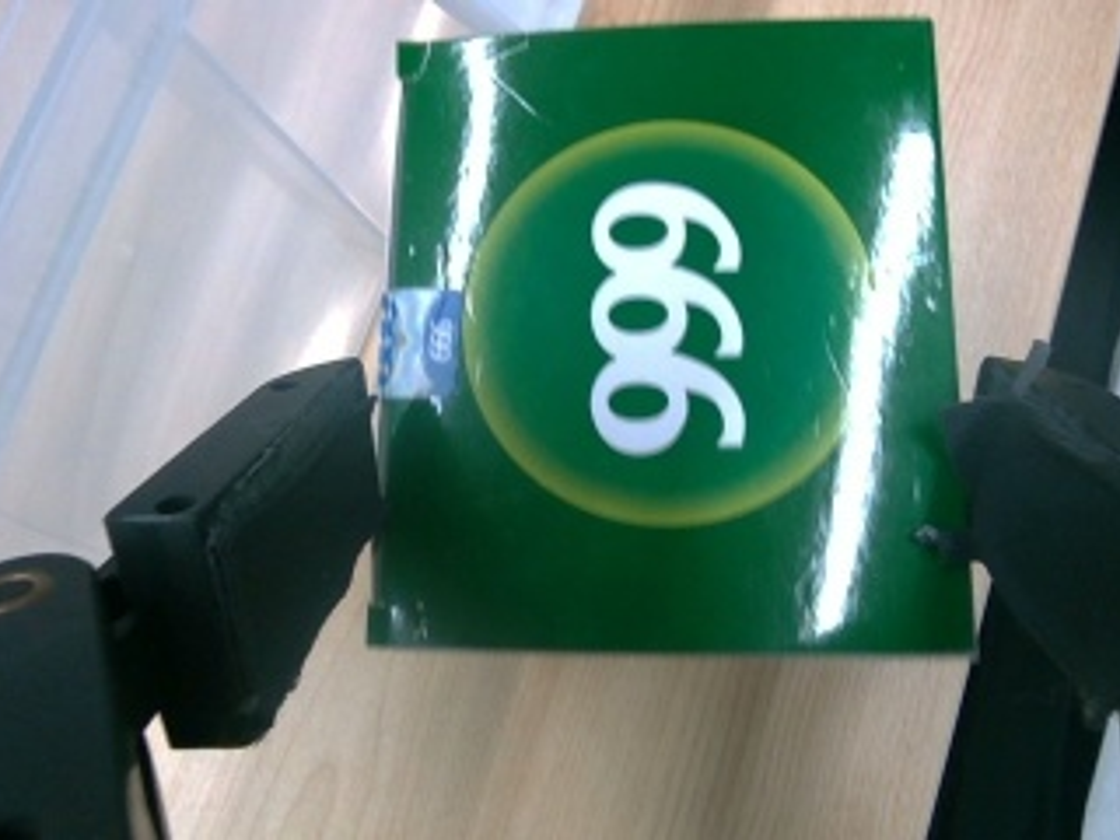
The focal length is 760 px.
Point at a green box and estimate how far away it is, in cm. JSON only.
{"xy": [670, 379], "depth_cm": 10.6}
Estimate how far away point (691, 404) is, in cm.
10.4
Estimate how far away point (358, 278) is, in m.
0.187
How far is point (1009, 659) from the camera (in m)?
0.212
